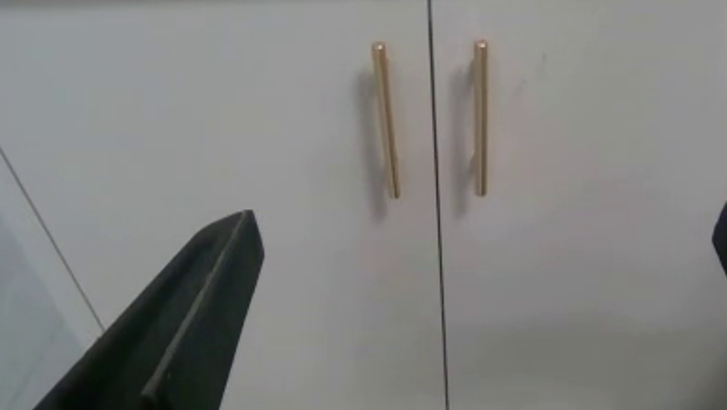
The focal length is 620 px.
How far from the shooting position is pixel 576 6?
0.466m

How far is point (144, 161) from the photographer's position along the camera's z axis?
58.0cm

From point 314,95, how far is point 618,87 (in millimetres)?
256

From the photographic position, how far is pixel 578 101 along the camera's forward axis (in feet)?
1.689

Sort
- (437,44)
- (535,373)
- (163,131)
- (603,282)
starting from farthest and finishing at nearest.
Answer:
1. (535,373)
2. (603,282)
3. (163,131)
4. (437,44)

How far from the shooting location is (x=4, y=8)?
506 millimetres

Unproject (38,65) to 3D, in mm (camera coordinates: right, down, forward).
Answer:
(-254, -109, 530)

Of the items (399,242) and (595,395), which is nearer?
(399,242)

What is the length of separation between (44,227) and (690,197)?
628 millimetres

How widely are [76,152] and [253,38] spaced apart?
200mm

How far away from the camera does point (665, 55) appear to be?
484 mm

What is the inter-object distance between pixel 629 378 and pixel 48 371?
0.677 m

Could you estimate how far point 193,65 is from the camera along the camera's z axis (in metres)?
0.520

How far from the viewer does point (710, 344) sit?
692 mm

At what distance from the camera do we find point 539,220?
23.44 inches

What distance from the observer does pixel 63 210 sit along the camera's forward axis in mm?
617

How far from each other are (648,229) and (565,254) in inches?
3.44

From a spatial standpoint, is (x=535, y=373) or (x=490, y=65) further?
(x=535, y=373)

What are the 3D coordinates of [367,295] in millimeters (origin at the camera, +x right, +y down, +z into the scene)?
(6, 99, 669)

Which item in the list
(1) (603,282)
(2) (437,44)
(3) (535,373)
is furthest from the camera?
(3) (535,373)

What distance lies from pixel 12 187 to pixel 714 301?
2.394 feet

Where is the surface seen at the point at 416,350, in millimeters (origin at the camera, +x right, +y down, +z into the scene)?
(64, 174, 721)
